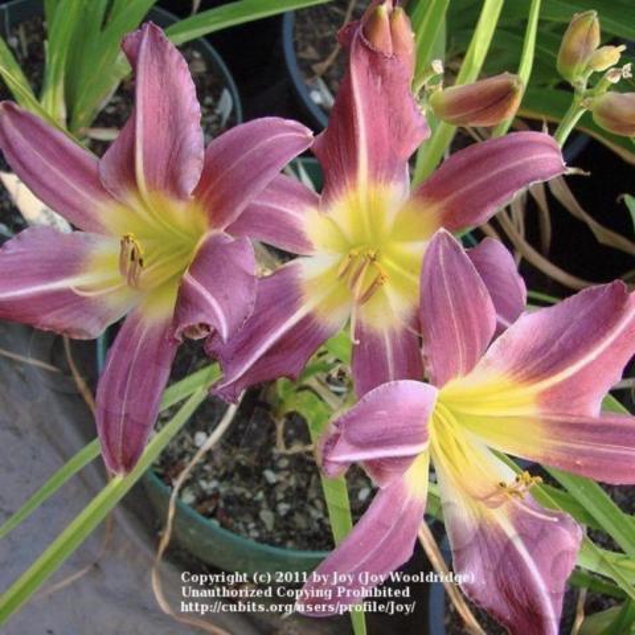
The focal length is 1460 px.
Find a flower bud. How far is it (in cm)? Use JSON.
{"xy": [479, 101], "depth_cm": 58.0}
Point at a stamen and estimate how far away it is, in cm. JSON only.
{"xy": [511, 490], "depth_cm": 55.3}
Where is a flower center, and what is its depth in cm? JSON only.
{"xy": [156, 240], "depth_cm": 59.8}
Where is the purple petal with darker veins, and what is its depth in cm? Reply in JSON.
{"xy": [371, 122], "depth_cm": 54.2}
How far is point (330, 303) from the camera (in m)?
0.582
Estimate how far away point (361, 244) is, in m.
0.599
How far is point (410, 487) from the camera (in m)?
0.546
